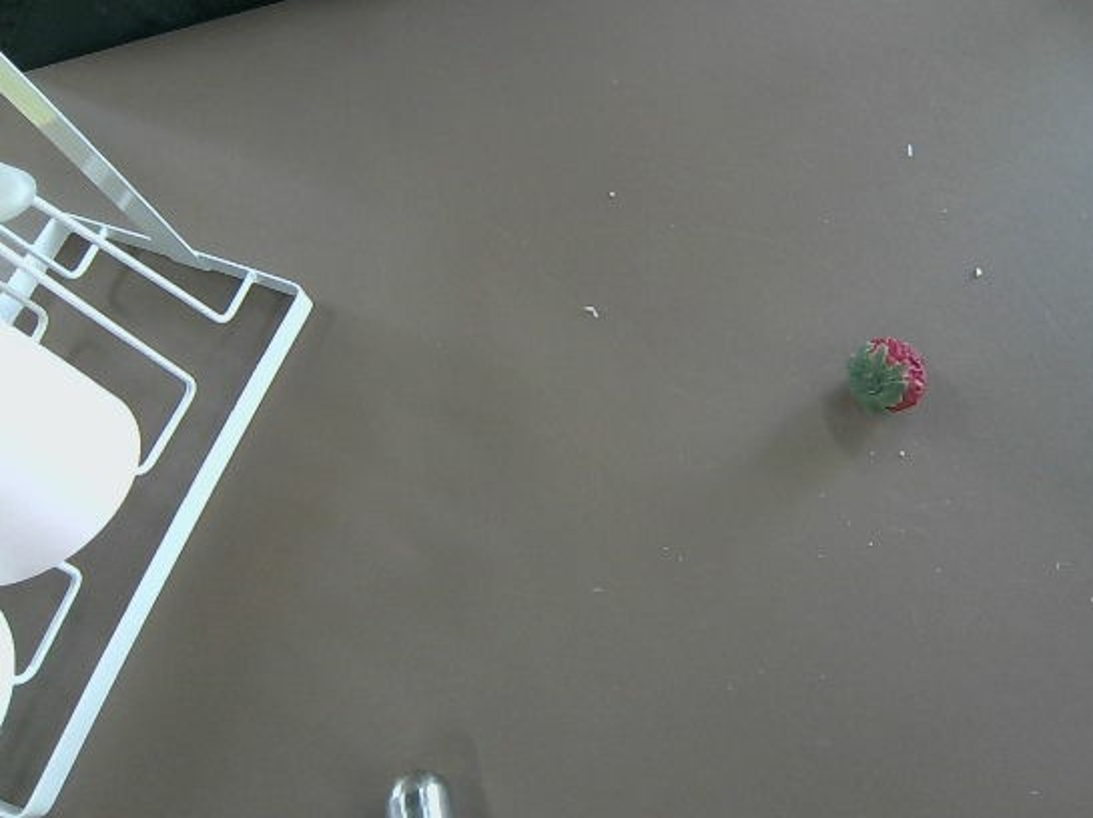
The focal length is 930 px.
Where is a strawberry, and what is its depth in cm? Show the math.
Position in the image: (889, 371)
Endpoints: (849, 374), (925, 374)
Apparent size = 925 - 849 = 76 px
Actual size: about 3.0 cm
Distance = focal length * actual size / apparent size = 930 * 3.0 / 76 = 36.7 cm
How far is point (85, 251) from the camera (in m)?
0.439
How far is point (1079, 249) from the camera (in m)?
0.432
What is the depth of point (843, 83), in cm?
47.4
